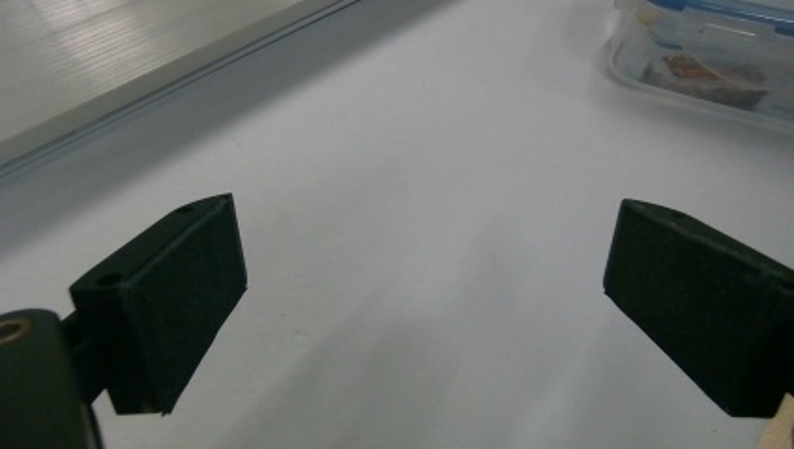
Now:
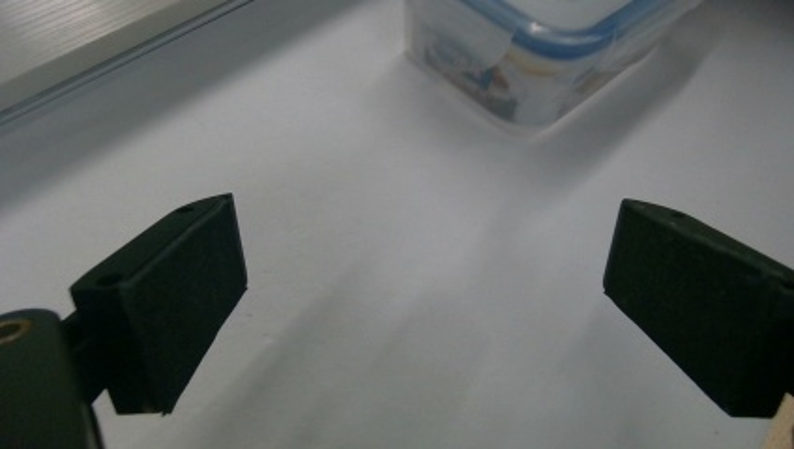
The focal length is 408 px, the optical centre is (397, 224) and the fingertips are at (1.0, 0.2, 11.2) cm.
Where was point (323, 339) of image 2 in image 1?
[349, 338]
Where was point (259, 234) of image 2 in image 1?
[289, 244]
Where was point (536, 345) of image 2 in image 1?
[547, 348]
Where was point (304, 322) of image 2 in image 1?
[332, 322]
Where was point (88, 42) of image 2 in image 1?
[145, 72]
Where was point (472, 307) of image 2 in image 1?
[485, 312]
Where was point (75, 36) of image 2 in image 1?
[134, 68]
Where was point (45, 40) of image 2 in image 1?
[107, 72]
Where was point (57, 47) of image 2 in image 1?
[116, 78]
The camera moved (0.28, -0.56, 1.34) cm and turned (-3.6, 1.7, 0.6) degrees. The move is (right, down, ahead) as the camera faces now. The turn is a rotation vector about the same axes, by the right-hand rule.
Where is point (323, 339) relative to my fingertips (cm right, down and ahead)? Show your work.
In image 1: (349, 338)
Lens distortion: small
Corrected for the turn = (349, 338) rotated by (3.6, -1.7, -0.6) degrees = (339, 312)
Disparity in y = 312 - 339 = -27 px
Pixels from centre = 312 - 224 = 88 px
Depth = (focal length × move down - pixels from centre × move ahead) / disparity = (408 × (-0.56) - 88 × 1.34) / (-27) = (-228.48 - 117.92) / (-27) = -346.4 / (-27) = 12.8 cm
Right of the camera = (x - centre x) × depth / focal length = (323 - 397) × 12.8 / 408 = -2.3 cm
Down from the camera = (y - centre y) × depth / focal length = (339 - 224) × 12.8 / 408 = 3.6 cm
Offset = (right, down, depth) - fingertips = (-2.3, 3.6, 12.8) - (1.0, 0.2, 11.2) = (-3.3, 3.4, 1.6) cm
Between the fingers? no
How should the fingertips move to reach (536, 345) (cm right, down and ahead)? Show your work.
In image 1: (547, 348)
Lens distortion: small
Corrected for the turn = (547, 348) rotated by (3.6, -1.7, -0.6) degrees = (532, 318)
Disparity in y = 318 - 345 = -27 px
Pixels from centre = 318 - 224 = 94 px
Depth = (focal length × move down - pixels from centre × move ahead) / disparity = (408 × (-0.56) - 94 × 1.34) / (-27) = (-228.48 - 125.96) / (-27) = -354.44 / (-27) = 13.1 cm
Right of the camera = (x - centre x) × depth / focal length = (536 - 397) × 13.1 / 408 = 4.5 cm
Down from the camera = (y - centre y) × depth / focal length = (345 - 224) × 13.1 / 408 = 3.9 cm
Offset = (right, down, depth) - fingertips = (4.5, 3.9, 13.1) - (1.0, 0.2, 11.2) = (3.5, 3.7, 1.9) cm
Between the fingers? no
